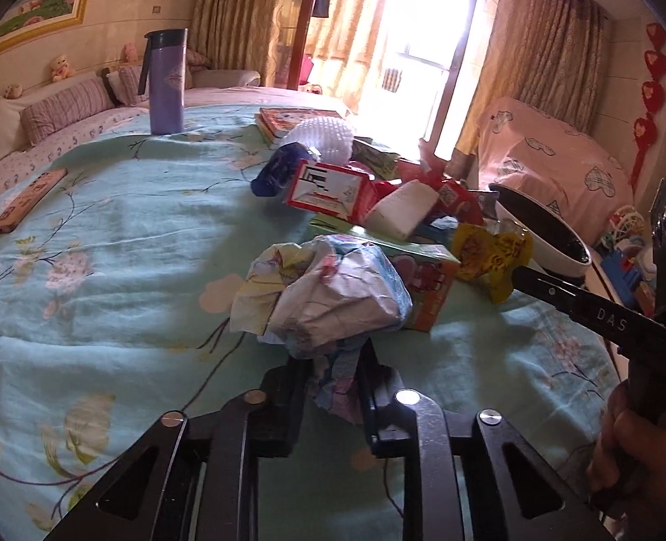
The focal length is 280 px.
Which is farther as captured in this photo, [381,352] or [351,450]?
[381,352]

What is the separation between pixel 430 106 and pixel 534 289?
3.490m

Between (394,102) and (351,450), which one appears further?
(394,102)

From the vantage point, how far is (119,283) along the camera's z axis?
146 mm

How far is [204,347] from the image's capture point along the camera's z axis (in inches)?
5.15

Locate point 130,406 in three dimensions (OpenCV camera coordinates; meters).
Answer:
(-0.097, 0.065, 0.095)

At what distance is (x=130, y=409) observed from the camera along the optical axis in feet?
0.307

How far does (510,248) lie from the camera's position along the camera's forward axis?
0.178 meters

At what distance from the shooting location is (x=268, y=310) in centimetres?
10.1

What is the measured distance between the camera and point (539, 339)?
0.177 metres

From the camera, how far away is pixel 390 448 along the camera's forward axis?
0.210 feet

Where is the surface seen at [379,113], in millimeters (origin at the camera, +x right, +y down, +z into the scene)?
(606, -2028, 3137)

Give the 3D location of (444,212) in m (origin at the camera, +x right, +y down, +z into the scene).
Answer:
(0.100, -0.052, 0.230)

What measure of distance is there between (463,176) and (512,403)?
2.168 meters

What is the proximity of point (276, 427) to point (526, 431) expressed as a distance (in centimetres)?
15.0

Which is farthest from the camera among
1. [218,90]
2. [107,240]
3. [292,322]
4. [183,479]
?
[218,90]

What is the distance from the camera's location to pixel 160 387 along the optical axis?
0.108 meters

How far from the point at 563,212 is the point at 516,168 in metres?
0.324

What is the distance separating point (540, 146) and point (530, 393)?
5.338 ft

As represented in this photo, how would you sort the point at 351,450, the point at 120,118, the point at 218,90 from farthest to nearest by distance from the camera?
the point at 218,90 → the point at 120,118 → the point at 351,450

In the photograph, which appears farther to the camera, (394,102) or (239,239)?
(394,102)

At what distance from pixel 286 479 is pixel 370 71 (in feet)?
12.523

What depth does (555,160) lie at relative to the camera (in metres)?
1.053
